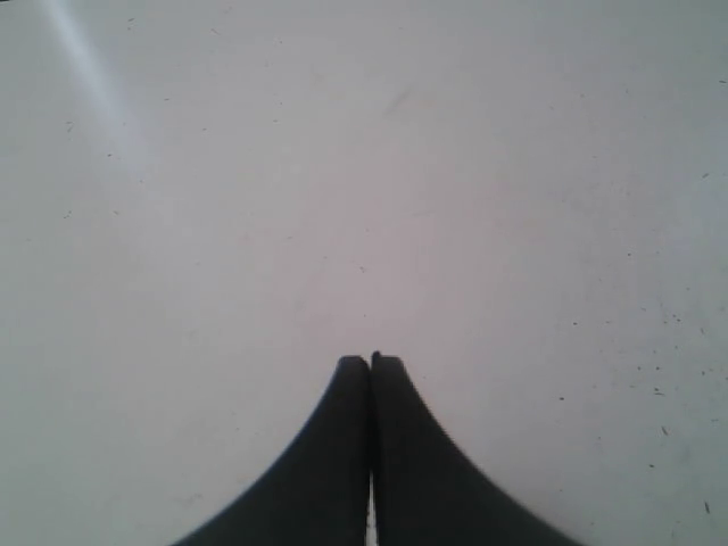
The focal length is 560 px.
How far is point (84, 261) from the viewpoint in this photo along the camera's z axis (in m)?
0.340

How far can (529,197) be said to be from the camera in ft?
1.104

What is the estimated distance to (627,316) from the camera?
27.2cm

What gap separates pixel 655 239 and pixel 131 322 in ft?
0.938

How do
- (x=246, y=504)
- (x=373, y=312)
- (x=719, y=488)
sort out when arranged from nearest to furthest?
(x=246, y=504) < (x=719, y=488) < (x=373, y=312)

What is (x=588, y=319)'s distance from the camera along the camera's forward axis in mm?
274

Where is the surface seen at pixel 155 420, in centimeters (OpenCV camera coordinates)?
(-9.7, 8.1, 26.6)

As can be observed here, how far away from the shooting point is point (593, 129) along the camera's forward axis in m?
0.375

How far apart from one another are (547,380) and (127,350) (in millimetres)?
209

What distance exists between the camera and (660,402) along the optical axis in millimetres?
244

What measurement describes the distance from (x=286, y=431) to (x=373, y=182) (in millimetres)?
171

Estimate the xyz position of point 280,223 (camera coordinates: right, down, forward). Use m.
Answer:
(-0.050, -0.015, 0.345)

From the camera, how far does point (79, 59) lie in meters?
0.535

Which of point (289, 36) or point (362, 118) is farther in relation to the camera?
point (289, 36)

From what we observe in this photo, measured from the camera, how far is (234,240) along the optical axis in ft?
1.112

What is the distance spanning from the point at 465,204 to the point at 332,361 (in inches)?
5.11

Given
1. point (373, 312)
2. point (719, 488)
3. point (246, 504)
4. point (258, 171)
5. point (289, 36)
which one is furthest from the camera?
point (289, 36)

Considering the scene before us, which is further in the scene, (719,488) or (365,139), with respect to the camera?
(365,139)

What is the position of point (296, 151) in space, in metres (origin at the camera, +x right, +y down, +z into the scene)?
(-0.046, -0.068, 0.395)

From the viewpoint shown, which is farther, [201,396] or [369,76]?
[369,76]

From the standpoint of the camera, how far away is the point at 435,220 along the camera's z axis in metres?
0.332

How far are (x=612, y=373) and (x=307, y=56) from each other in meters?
0.362

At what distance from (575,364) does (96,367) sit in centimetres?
23.6
